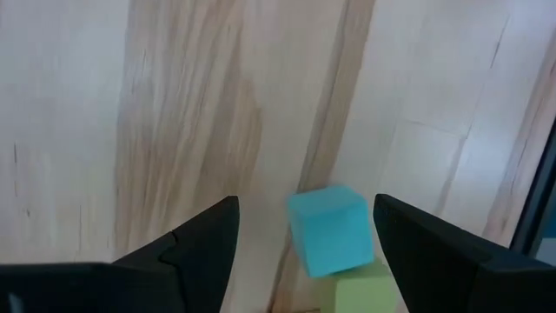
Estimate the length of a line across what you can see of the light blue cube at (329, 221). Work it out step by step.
Actual size ≈ 3.8 cm
Edge pixels: (322, 189), (341, 271)
Apparent size = √((341 − 322)² + (271 − 189)²) = 84 px
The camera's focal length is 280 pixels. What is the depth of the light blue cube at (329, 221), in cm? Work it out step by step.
Distance = focal length × actual size ÷ apparent size = 280 × 3.8 ÷ 84 = 12.7 cm
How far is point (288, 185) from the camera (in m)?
0.140
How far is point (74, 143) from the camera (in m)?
0.119
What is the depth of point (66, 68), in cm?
11.4
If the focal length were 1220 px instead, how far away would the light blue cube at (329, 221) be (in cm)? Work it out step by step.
Distance = focal length × actual size ÷ apparent size = 1220 × 3.8 ÷ 84 = 55.2 cm
